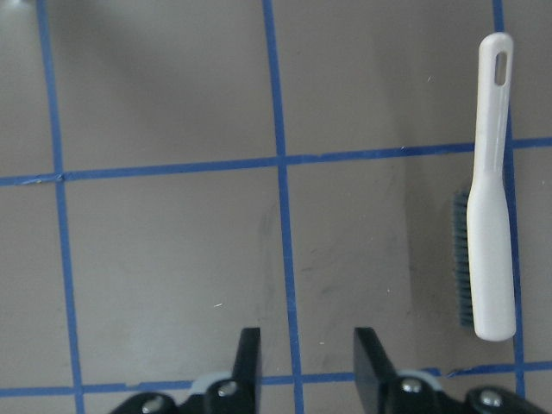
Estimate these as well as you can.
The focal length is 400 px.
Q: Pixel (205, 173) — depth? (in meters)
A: 0.429 m
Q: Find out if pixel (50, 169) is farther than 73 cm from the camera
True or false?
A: False
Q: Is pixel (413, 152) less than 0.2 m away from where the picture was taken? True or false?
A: False
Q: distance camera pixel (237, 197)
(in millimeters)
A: 429 mm
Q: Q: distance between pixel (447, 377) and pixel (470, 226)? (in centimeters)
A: 17.2 cm
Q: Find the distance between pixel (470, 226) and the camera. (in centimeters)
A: 37.9 cm
